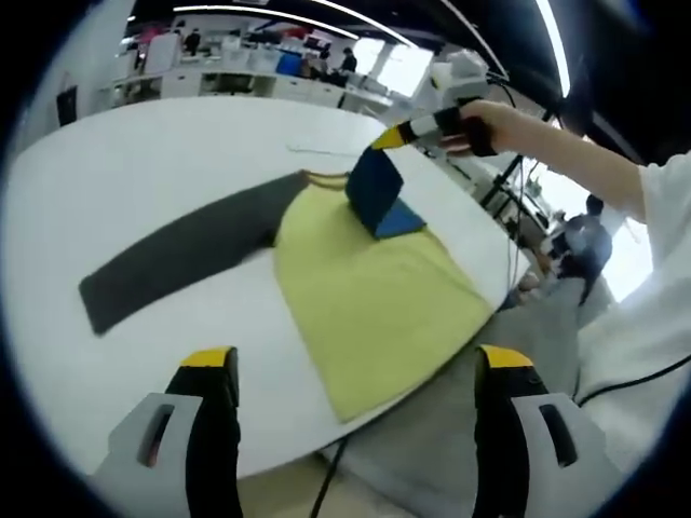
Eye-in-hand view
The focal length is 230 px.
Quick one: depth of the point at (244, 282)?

Approximately 0.252 metres.

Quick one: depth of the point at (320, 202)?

Approximately 0.416 metres.

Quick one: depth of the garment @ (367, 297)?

Approximately 0.310 metres.

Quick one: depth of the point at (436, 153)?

Approximately 3.415 metres.

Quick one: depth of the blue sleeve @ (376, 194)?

Approximately 0.356 metres.

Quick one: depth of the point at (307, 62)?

Approximately 1.795 metres.

